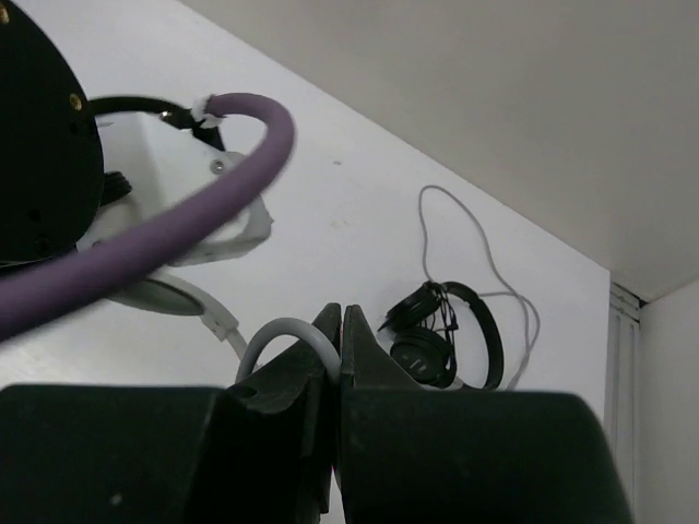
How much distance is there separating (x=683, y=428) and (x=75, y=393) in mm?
771

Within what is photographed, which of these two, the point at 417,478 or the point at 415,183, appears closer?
the point at 417,478

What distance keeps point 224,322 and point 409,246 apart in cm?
42.1

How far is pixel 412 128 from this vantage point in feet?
2.478

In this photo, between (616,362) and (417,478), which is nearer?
(417,478)

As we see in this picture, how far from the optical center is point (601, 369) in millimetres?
651

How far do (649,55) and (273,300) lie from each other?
0.565 m

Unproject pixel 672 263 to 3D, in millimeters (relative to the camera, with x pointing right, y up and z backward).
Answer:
(537, -8, -726)

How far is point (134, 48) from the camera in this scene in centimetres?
66.7

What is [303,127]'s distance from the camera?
27.74 inches

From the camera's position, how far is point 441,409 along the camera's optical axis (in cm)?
3.2

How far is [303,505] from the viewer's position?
7.0 centimetres

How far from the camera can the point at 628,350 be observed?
0.721 m

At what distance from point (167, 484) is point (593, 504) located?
0.094 feet

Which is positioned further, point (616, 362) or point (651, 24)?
point (616, 362)

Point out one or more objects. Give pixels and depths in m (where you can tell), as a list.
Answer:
- grey cable [273, 330]
- headphones [422, 356]: 0.494 m

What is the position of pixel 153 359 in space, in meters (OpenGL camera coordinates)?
(-0.211, -0.103, -0.436)

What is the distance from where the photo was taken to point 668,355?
2.268 ft
